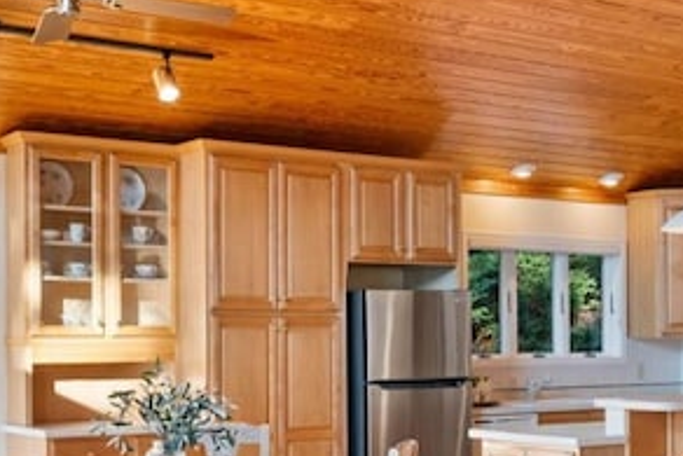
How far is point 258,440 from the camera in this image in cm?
505

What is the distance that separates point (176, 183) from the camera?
266 inches

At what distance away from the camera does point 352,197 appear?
6936mm

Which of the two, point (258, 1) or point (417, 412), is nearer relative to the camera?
point (258, 1)

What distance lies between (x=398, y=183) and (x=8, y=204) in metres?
2.16

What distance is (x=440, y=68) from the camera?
6521 mm

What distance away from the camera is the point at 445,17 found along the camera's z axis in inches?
235

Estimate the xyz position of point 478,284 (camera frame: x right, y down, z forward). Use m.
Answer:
(0.93, 0.38, 8.26)

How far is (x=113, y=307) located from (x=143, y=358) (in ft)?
1.20

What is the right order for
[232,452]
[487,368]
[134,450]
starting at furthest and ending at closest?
[487,368], [134,450], [232,452]

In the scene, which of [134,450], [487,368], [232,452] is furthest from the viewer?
[487,368]

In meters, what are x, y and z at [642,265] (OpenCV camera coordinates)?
(2.15, 0.27, 8.68)

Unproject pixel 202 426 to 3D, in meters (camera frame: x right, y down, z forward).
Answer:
(-0.50, 0.72, 4.41)

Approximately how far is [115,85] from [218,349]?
56.5 inches

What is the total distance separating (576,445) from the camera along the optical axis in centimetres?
514

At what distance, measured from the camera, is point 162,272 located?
668 centimetres

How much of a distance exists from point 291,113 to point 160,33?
1231 millimetres

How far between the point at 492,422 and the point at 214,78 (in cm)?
261

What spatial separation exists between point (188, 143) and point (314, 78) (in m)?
0.79

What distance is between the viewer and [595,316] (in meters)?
8.74

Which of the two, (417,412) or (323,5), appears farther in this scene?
(417,412)

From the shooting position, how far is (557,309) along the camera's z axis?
28.0ft

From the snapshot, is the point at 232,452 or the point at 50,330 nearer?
the point at 232,452
